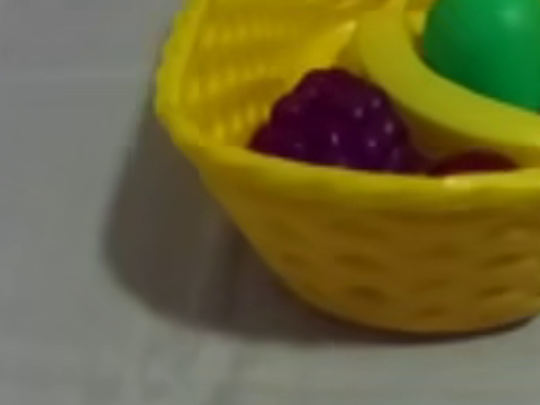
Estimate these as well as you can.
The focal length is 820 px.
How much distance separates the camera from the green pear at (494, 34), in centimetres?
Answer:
36.6 cm
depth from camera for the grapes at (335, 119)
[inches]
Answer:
12.8 in
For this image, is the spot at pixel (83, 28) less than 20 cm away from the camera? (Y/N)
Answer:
N
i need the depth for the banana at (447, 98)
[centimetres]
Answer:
36.0 cm
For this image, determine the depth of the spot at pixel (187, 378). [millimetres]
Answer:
331 mm
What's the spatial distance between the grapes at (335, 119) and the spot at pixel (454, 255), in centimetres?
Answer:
8.5 cm
